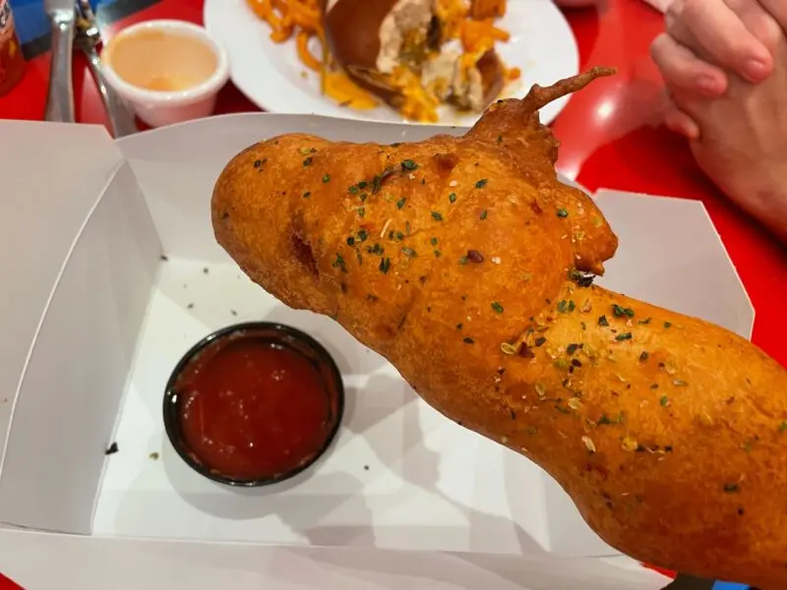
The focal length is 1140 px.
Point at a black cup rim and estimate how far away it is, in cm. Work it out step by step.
Location: (227, 333)
Opposite edges: (168, 438), (333, 361)
Size in pixels = sqrt((333 - 168)**2 + (438 - 361)**2) = 182 px
Real size ~ 7.5 cm
Depth = focal length * real size / size in pixels = 1140 * 7.5 / 182 = 47.0 cm
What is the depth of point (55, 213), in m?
0.461
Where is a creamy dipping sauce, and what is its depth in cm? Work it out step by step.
Location: (161, 60)
Opposite edges: (101, 55), (217, 65)
Size in pixels = sqrt((217 - 101)**2 + (65 - 55)**2) = 116 px
Real size ~ 5.7 cm
Depth = focal length * real size / size in pixels = 1140 * 5.7 / 116 = 56.0 cm
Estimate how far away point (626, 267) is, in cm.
47.7
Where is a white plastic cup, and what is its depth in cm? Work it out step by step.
Location: (167, 99)
Opposite edges: (101, 52), (217, 92)
Size in pixels = sqrt((217 - 101)**2 + (92 - 52)**2) = 123 px
Real size ~ 5.8 cm
Depth = focal length * real size / size in pixels = 1140 * 5.8 / 123 = 53.8 cm
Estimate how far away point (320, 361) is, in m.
0.478
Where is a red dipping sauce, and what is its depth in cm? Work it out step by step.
Location: (255, 404)
Opposite edges: (168, 432), (339, 377)
Size in pixels = sqrt((339 - 168)**2 + (432 - 377)**2) = 180 px
Real size ~ 7.3 cm
Depth = focal length * real size / size in pixels = 1140 * 7.3 / 180 = 46.2 cm
